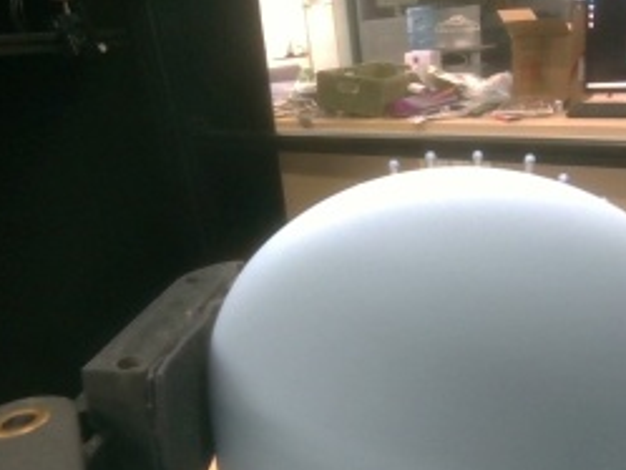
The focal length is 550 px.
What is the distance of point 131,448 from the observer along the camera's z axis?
0.073 metres

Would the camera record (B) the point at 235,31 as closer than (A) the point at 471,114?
Yes

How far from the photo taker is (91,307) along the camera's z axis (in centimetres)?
132.3

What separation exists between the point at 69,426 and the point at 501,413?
52 mm

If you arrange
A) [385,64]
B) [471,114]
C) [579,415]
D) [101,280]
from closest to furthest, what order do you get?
[579,415] → [101,280] → [471,114] → [385,64]

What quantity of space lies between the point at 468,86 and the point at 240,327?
1754 mm

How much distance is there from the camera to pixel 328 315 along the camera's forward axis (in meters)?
0.072

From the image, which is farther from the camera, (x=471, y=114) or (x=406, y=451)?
(x=471, y=114)

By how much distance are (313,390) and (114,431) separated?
0.026 meters

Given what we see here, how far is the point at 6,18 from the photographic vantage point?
117.4 cm

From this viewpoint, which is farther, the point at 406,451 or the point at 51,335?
the point at 51,335

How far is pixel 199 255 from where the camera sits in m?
1.442

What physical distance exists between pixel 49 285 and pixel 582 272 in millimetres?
1325

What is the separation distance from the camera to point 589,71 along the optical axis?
156.8 centimetres

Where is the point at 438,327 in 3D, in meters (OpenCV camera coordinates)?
(0.016, 0.012, 0.067)

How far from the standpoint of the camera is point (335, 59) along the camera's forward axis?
2.106m

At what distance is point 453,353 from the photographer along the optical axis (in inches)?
2.62

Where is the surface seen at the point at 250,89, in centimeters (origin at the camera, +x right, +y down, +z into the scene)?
(-13.5, -32.9, 128.5)

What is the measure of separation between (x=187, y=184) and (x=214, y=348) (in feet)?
4.416

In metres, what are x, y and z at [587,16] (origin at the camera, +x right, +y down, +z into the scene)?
(0.791, -0.635, 1.499)

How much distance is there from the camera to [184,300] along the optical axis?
9.1cm

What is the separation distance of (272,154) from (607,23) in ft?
3.438

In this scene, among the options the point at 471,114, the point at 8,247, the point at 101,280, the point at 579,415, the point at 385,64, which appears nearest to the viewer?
the point at 579,415
